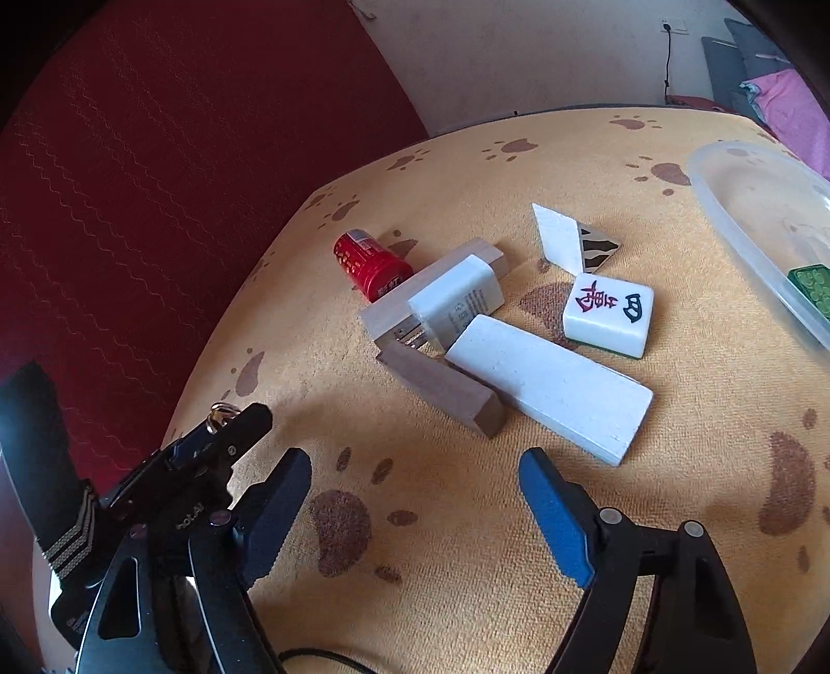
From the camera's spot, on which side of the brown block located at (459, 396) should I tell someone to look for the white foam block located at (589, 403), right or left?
right
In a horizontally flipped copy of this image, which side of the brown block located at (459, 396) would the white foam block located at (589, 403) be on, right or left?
left
